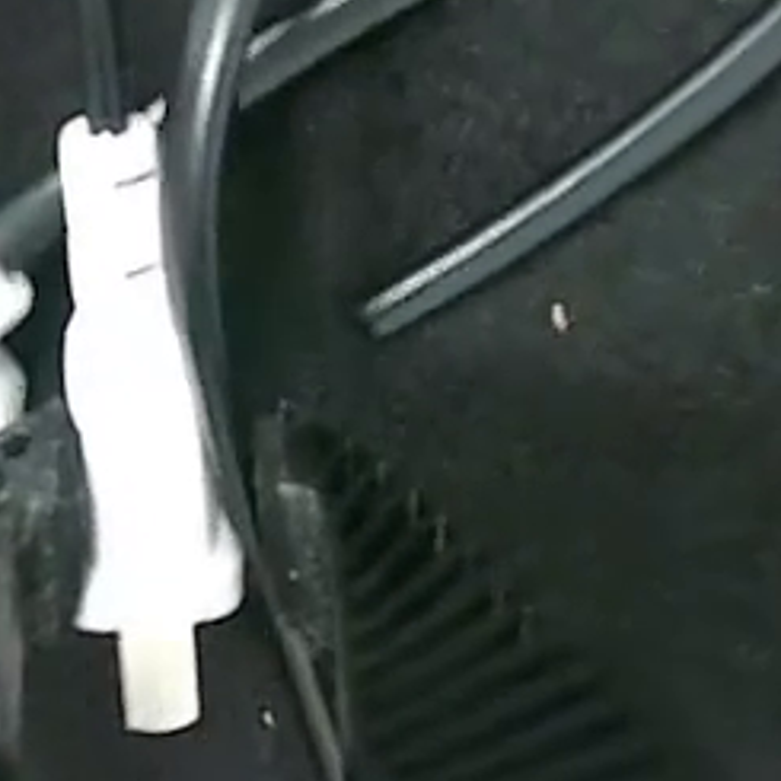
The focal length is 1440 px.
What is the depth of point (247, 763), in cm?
14.1
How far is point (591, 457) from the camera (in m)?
0.132
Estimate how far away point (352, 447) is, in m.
0.121
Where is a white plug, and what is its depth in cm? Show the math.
Pixel: (167, 553)
Endpoints: (133, 119), (167, 730)
Span in pixels = sqrt((167 - 133)^2 + (730 - 119)^2) = 612 px
Real span: about 5.2 cm
Depth = focal length * real span / span in pixels = 1440 * 5.2 / 612 = 12.2 cm
